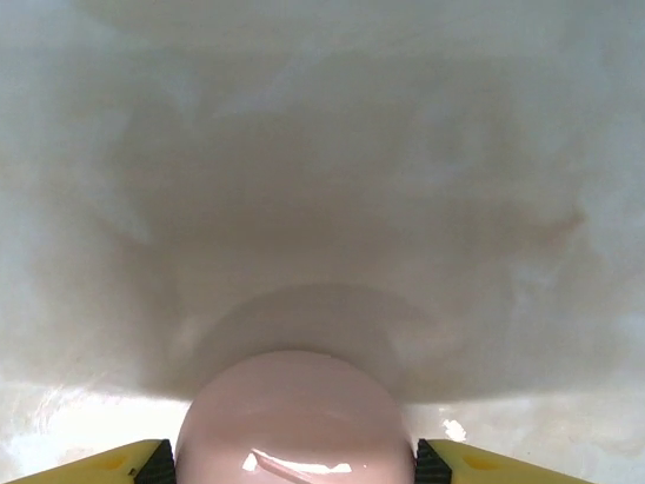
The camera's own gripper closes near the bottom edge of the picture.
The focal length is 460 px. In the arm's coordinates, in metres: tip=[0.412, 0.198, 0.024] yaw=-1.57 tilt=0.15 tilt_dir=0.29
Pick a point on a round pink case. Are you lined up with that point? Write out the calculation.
Round pink case: at (293, 459)
Going straight down, the gripper lands at: (296, 462)
Gap right in the picture ≈ 0.000 m
Gap up in the picture ≈ 0.004 m
Picture right, in the arm's axes = (cos(yaw), sin(yaw)) = (cos(-1.57), sin(-1.57)) = (0.001, -1.000)
Picture up, in the arm's axes = (-sin(yaw), cos(yaw)) = (1.000, 0.001)
Move = gap right · picture right + gap up · picture up = 0.000 · (0.001, -1.000) + 0.004 · (1.000, 0.001) = (0.004, 0.000) m
Goal = tip + move = (0.412, 0.198) + (0.004, 0.000) = (0.416, 0.198) m
Length of the move = √(0.004² + 0.000²) = 0.004 m
Lined up (within 0.02 m)? 0.004 < 0.02, so yes
